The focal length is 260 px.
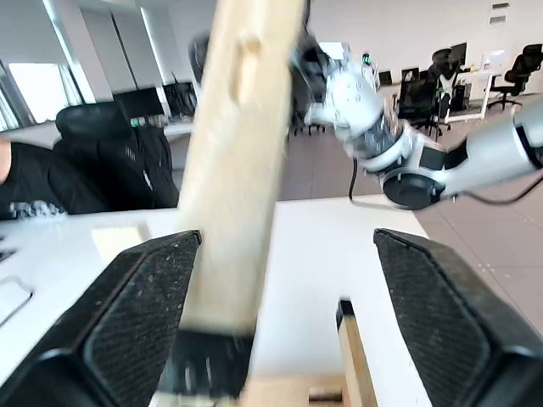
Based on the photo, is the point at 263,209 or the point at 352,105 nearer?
the point at 263,209

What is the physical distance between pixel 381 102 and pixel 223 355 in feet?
0.918

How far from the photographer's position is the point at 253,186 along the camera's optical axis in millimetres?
111

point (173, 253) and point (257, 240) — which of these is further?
point (257, 240)

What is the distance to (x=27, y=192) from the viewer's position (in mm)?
796

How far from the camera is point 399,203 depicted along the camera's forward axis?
13.83 inches

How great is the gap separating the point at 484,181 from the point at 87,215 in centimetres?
98.8

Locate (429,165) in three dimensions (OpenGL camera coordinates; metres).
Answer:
(0.186, 0.066, -0.317)

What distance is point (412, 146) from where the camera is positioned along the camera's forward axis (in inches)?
12.32

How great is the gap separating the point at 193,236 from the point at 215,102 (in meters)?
0.065

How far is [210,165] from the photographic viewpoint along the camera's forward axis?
0.363 feet

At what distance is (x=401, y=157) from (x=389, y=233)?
26.1 cm

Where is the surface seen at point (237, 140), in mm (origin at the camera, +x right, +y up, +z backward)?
(-18, 35, -114)

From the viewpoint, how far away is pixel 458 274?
6.0 centimetres

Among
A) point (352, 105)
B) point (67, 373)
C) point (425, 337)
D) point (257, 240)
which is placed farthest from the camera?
point (352, 105)

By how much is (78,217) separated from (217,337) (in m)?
0.942

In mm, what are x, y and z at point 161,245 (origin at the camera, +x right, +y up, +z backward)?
(-34, -8, -75)

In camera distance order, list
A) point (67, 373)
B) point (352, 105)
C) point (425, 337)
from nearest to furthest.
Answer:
1. point (67, 373)
2. point (425, 337)
3. point (352, 105)

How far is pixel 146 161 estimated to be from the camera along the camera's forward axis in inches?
37.37

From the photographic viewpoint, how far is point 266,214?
0.366 ft

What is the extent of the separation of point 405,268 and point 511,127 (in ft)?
1.013

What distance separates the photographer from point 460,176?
1.029 feet

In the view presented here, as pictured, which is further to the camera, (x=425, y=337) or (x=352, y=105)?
(x=352, y=105)
